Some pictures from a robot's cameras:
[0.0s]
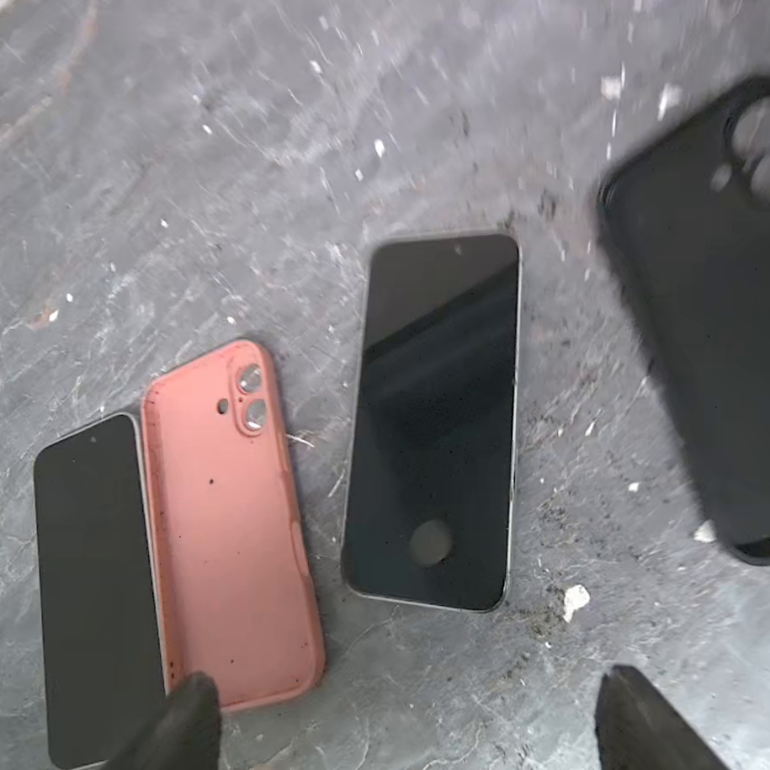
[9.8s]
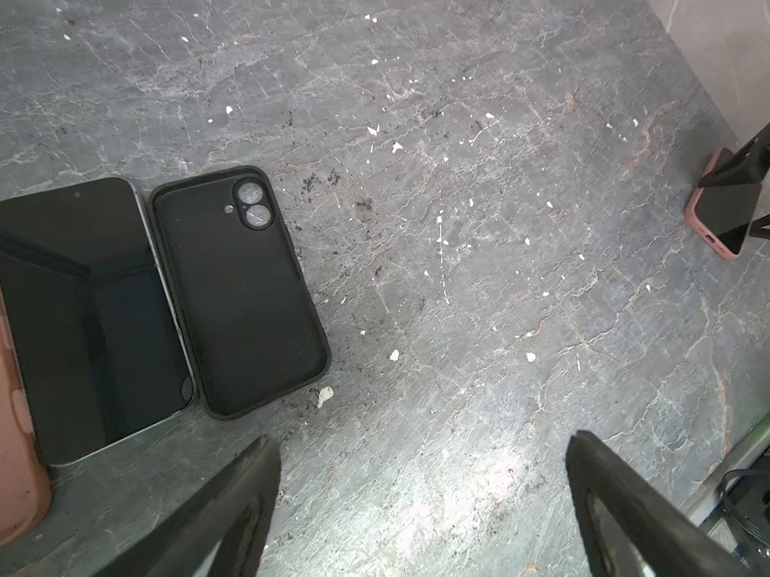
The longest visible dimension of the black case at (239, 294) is 0.154 meters.
